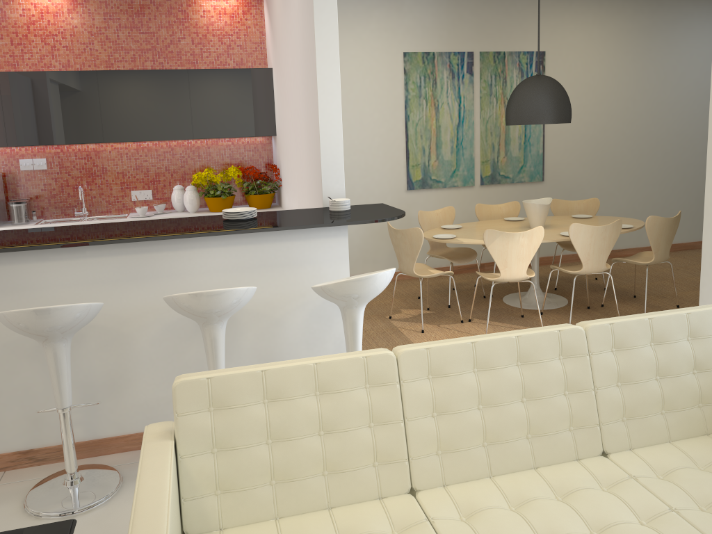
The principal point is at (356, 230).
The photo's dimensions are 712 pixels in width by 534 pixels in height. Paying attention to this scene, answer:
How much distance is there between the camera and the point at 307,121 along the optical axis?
446 centimetres

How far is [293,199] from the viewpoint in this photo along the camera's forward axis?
17.7 ft

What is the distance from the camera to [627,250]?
7.81m

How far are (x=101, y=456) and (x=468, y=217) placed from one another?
4.88 metres

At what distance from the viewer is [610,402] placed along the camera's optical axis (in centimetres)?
241

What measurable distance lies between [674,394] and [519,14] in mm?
5498

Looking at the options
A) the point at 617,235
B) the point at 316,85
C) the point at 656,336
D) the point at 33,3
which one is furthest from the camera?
the point at 33,3

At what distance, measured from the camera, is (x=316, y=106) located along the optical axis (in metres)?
4.10

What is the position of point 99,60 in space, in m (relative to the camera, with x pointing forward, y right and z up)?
(5.94, -2.48, 1.64)

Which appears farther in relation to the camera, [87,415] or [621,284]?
[621,284]

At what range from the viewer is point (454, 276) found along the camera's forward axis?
715 centimetres

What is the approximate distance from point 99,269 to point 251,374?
1.56m

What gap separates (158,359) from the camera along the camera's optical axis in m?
3.41

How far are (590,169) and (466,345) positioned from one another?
588cm

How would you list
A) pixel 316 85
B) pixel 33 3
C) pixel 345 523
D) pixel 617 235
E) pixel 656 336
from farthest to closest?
pixel 33 3 → pixel 617 235 → pixel 316 85 → pixel 656 336 → pixel 345 523

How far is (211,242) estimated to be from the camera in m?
3.39

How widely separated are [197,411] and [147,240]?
139 centimetres

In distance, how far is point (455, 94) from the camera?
690 cm

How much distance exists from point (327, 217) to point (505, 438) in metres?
1.79

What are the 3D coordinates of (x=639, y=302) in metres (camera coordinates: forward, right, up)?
(5.87, 2.70, -0.68)

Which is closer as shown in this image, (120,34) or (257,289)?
(257,289)

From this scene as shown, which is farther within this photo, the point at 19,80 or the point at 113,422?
the point at 19,80

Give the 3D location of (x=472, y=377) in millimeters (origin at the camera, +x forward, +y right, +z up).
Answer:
(2294, 434, -546)
